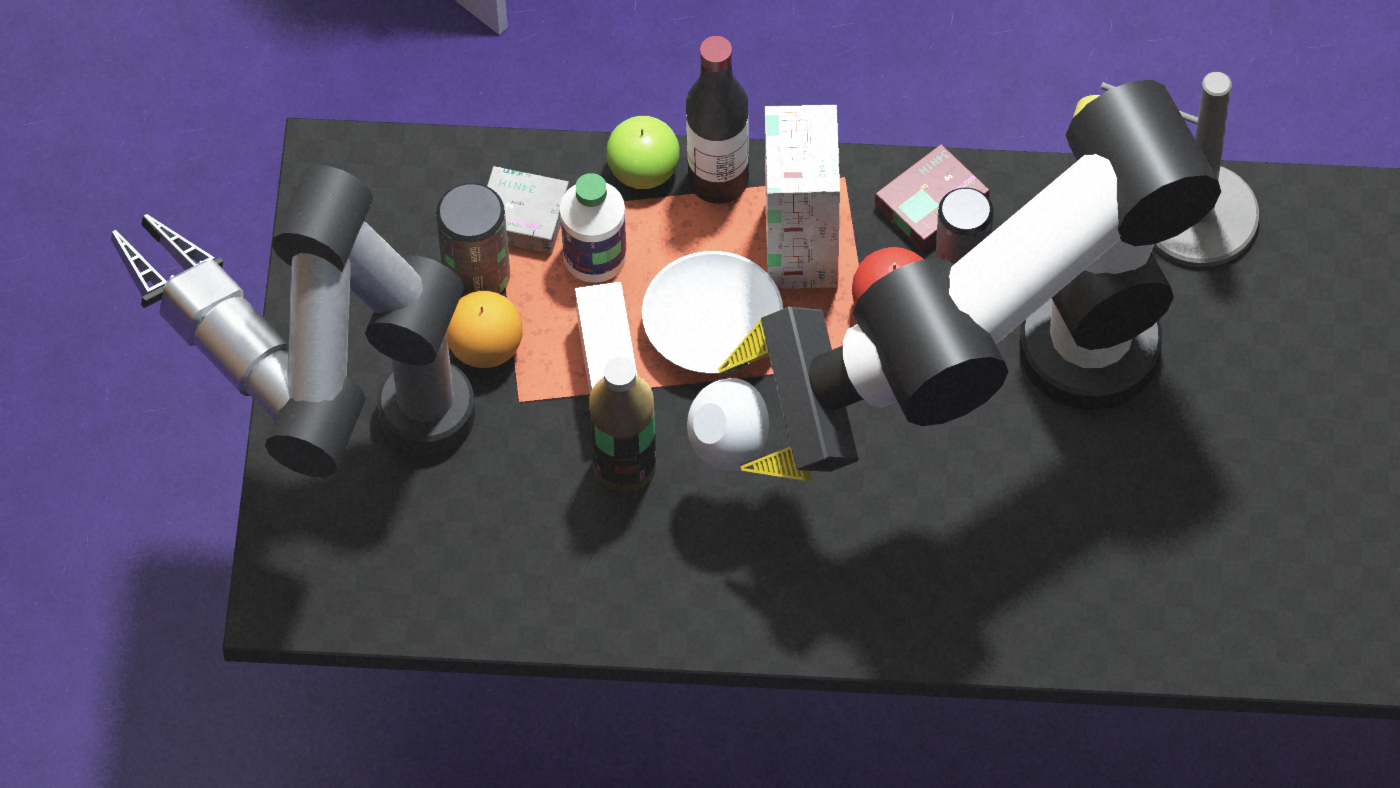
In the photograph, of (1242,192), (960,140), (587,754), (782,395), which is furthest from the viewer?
(960,140)

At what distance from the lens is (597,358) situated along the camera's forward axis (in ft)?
16.275

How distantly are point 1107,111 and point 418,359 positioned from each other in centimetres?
67.9

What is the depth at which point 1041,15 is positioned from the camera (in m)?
5.995

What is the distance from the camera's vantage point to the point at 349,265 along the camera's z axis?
4747mm

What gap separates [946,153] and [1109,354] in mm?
290

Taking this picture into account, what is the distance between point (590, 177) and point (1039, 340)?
1.507ft

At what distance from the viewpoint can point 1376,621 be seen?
488.4cm

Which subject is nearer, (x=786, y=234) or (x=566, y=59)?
(x=786, y=234)

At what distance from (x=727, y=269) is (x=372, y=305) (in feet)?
1.393

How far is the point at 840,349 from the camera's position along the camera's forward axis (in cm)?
475.7

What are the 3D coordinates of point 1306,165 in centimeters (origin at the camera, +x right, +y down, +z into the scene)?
(59.9, -22.6, 513.4)

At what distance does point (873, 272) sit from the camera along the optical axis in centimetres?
499.5

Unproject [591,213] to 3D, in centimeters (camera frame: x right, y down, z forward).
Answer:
(-10.4, -17.3, 498.9)

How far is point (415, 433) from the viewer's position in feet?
16.265

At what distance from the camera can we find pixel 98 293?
5.828 meters

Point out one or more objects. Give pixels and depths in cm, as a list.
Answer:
- bottle (622, 428): 485.4 cm

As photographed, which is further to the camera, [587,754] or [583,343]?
[587,754]
